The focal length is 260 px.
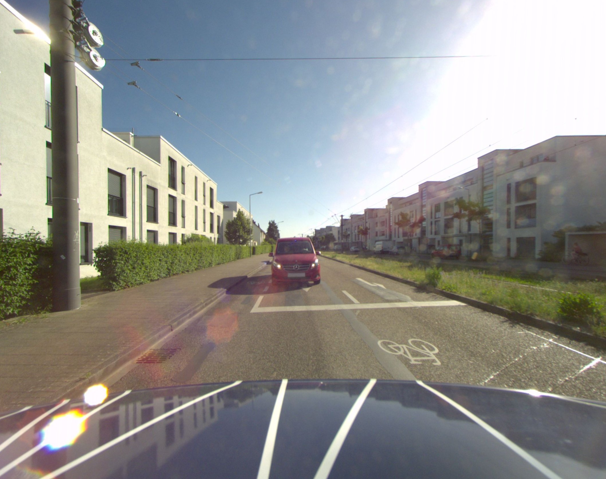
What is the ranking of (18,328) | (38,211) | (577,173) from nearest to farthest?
(18,328)
(38,211)
(577,173)

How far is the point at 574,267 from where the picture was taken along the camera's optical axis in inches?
792

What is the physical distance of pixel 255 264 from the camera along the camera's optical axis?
2167cm

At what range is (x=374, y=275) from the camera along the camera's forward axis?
13.6 meters

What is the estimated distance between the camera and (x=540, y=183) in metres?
28.5

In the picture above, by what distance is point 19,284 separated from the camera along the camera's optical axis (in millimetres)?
4869

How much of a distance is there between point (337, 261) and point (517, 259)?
61.7ft

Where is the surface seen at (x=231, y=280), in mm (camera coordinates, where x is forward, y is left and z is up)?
(11802, 3370, -1901)

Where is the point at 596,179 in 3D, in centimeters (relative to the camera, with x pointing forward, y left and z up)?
(2867, -2925, 592)

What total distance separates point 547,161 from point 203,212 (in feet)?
115

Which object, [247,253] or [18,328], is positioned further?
[247,253]

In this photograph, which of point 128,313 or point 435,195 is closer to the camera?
point 128,313

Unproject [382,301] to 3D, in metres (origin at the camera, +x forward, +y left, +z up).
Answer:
(7.56, -2.22, -1.77)

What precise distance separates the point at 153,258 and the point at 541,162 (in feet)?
118

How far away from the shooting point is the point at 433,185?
49.5 meters

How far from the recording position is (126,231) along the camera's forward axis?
13813 mm

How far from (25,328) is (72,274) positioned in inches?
51.7

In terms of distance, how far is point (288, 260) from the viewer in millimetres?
9898

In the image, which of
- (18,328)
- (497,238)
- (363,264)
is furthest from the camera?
(497,238)

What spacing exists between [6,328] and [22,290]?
74cm

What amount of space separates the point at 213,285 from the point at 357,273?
8.08 metres

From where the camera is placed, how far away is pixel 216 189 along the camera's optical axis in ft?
103
